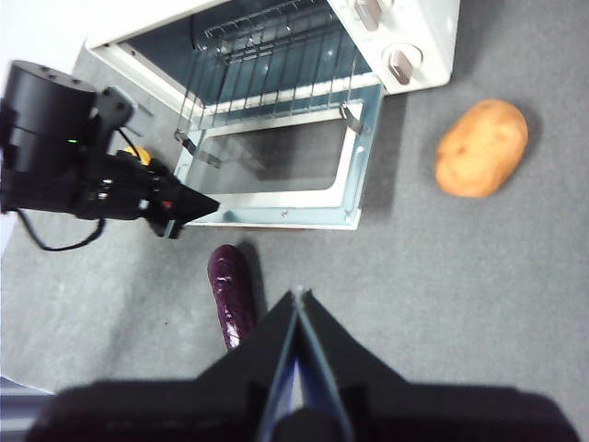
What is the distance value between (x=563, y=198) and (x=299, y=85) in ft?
0.963

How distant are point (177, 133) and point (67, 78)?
0.226 metres

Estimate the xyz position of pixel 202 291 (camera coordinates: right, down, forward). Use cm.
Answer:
(-12.7, 9.1, 52.8)

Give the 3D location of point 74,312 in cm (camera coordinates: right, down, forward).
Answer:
(-35.7, 14.6, 65.5)

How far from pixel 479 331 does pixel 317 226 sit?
16.9cm

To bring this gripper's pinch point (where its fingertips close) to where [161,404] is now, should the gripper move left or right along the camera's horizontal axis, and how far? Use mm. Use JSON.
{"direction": "left", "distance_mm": 18}

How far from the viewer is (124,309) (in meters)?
0.595

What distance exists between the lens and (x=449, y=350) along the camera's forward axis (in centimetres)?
35.7

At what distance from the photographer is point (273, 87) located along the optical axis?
50.6 centimetres

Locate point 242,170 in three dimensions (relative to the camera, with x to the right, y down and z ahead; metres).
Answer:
(-0.080, -0.066, 0.559)

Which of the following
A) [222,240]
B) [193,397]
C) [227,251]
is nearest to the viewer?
[193,397]

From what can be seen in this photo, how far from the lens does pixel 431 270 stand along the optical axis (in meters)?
0.386

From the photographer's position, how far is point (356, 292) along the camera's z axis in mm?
419

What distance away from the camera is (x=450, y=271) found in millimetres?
378

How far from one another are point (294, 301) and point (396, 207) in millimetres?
325

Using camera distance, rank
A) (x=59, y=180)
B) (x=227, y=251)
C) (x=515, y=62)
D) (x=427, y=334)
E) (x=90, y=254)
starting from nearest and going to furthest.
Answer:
1. (x=59, y=180)
2. (x=427, y=334)
3. (x=515, y=62)
4. (x=227, y=251)
5. (x=90, y=254)

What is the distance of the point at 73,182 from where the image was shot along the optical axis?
352 mm

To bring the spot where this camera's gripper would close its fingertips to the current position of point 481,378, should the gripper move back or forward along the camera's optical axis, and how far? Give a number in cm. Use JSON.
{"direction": "forward", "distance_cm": 20.4}

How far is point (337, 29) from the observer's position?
475 millimetres

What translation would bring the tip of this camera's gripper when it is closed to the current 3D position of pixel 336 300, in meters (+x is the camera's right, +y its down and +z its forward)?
(0.036, 0.058, 0.294)

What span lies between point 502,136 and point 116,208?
34.3 centimetres

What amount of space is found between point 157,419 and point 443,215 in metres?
0.379

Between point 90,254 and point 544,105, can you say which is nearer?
point 544,105

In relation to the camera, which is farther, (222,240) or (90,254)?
(90,254)

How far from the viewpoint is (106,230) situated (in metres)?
0.681

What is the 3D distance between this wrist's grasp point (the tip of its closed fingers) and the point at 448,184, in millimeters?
266
